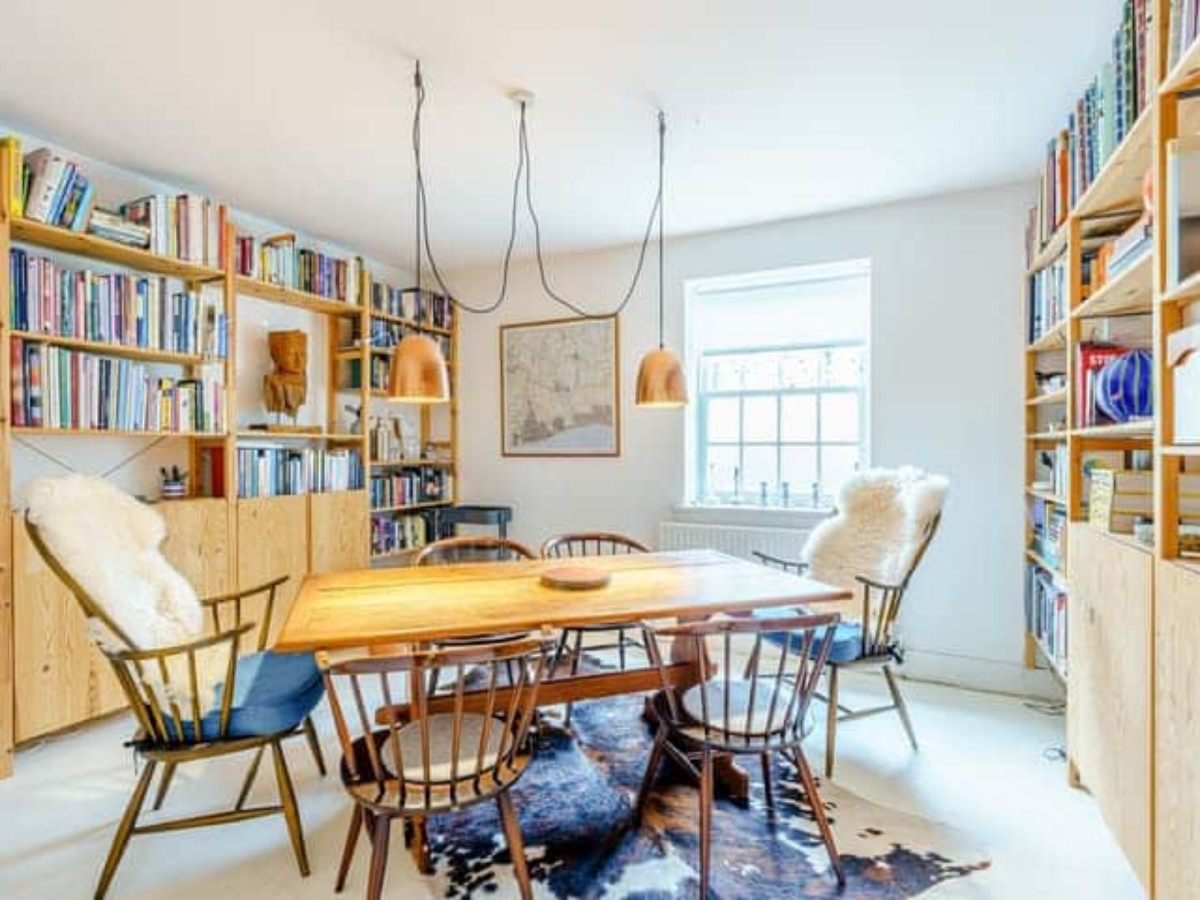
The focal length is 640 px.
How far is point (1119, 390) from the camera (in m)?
1.91
